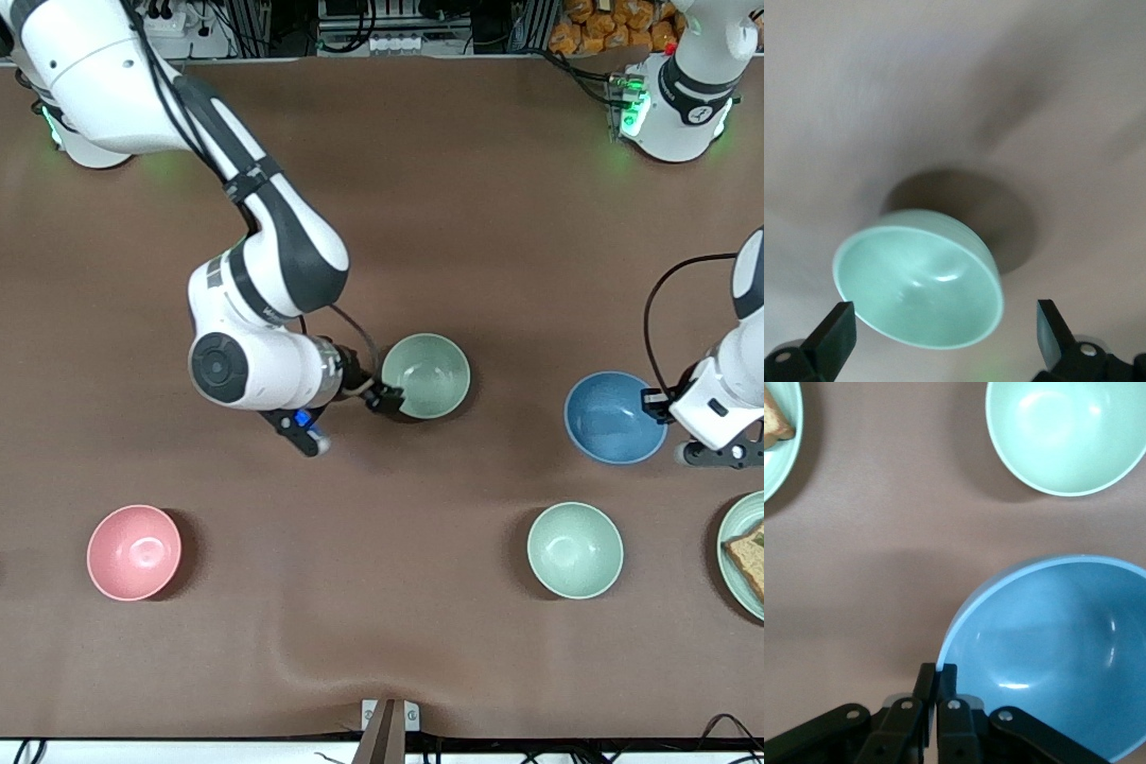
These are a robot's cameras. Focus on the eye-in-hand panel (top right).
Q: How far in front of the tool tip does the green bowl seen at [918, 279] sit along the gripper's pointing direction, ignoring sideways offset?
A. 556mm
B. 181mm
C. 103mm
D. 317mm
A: C
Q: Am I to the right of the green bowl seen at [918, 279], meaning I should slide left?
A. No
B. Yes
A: B
